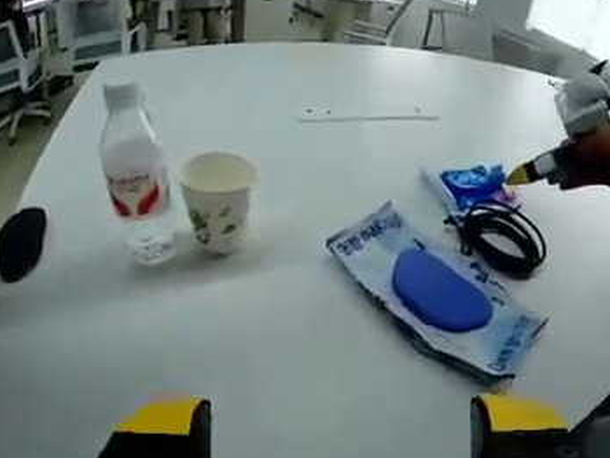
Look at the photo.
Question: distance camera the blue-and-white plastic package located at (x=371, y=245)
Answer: 0.37m

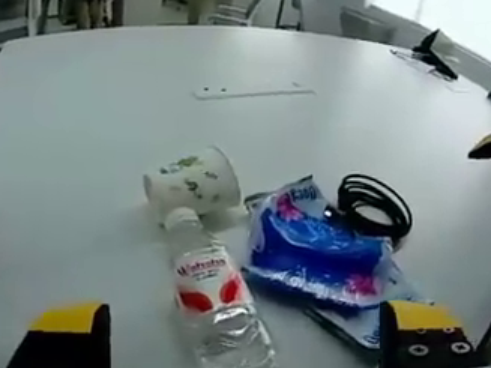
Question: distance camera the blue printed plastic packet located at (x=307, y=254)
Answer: 0.28m

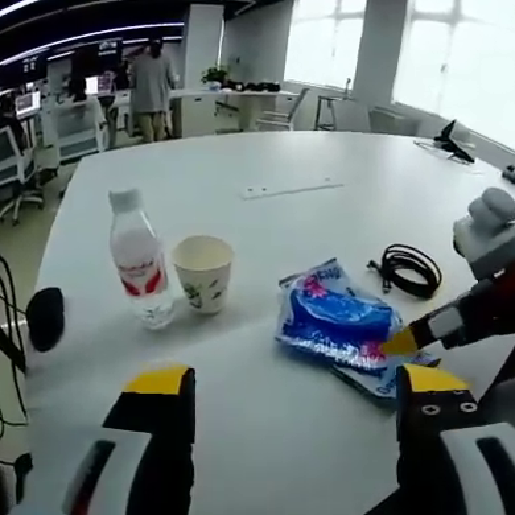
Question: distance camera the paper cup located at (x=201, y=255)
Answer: 0.32m

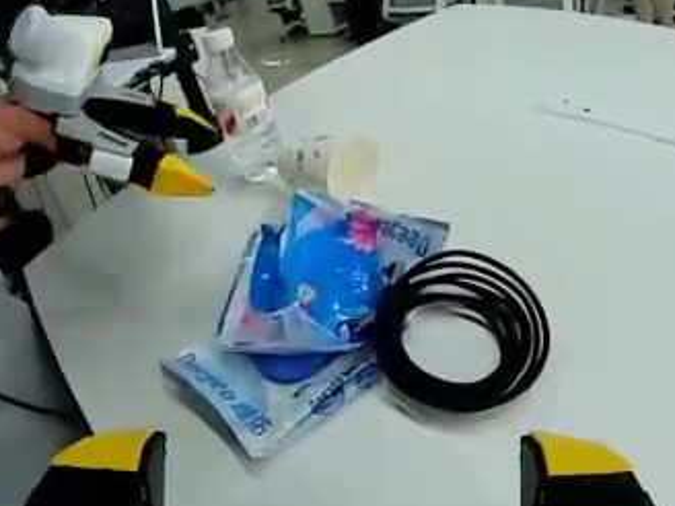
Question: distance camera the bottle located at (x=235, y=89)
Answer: 0.43m

